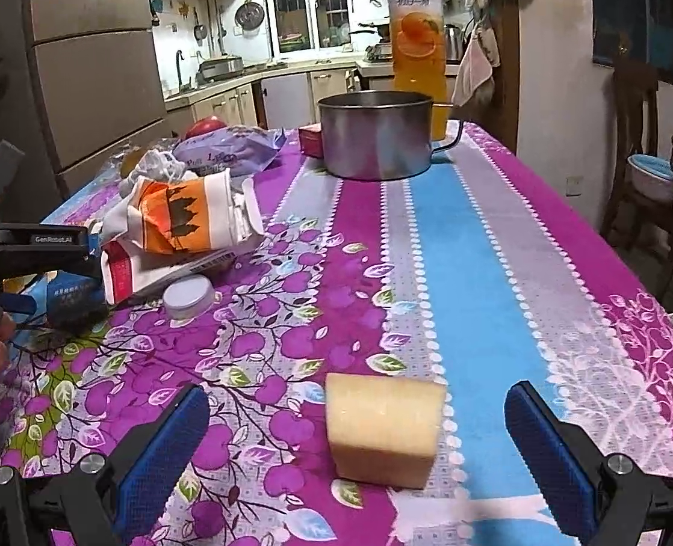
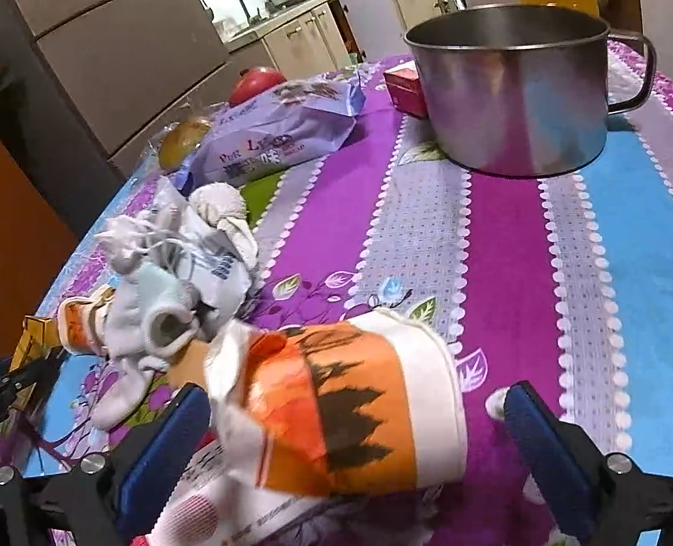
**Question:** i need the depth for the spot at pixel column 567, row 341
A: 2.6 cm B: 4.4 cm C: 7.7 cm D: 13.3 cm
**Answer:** D

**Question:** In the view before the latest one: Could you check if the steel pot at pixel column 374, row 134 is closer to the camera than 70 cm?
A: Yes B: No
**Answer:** A

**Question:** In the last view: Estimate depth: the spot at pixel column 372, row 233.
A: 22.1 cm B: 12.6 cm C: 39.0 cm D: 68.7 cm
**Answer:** A

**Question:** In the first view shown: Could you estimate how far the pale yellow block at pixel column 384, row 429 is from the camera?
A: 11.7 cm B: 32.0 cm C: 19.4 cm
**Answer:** A

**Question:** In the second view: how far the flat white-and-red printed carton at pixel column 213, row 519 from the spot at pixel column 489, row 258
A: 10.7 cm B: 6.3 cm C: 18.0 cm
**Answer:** C

